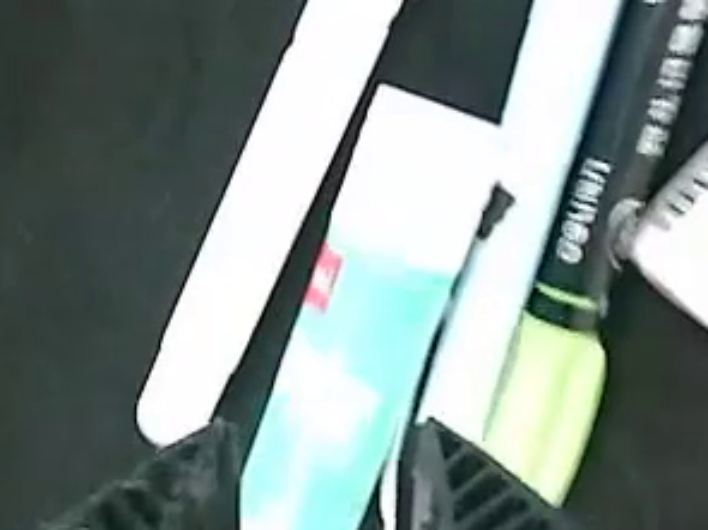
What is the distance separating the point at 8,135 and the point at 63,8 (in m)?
0.022

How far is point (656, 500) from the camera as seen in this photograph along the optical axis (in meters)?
0.182

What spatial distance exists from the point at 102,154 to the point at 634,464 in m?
0.102

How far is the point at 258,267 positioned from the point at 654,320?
0.213 ft

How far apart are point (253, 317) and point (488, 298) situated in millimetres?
37

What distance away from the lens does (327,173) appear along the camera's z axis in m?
0.172

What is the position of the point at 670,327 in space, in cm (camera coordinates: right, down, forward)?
(5.2, 1.0, 17.7)

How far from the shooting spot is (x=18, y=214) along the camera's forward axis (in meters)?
0.175

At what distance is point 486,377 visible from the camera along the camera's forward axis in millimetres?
172

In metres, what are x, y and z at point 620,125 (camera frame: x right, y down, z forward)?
(0.041, -0.021, 0.167)

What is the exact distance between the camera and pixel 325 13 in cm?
16.4

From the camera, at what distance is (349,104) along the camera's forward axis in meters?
0.166

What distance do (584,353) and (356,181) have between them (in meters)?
0.046

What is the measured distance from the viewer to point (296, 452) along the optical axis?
168 mm

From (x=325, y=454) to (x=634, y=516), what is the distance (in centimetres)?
5.7

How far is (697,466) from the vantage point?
181mm

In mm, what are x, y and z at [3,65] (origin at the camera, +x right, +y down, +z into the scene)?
(-55, -31, 172)

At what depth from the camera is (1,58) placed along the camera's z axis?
0.172 meters
